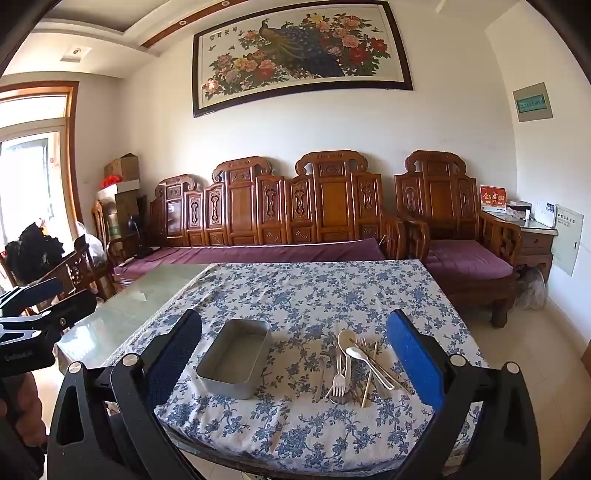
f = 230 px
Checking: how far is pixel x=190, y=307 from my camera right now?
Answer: approx. 728 mm
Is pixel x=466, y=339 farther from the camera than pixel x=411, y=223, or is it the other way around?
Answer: pixel x=411, y=223
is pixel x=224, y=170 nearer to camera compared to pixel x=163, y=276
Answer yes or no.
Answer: no
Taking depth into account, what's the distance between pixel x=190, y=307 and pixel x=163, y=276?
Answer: approx. 389 mm
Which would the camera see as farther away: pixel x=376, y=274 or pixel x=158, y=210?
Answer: pixel x=158, y=210
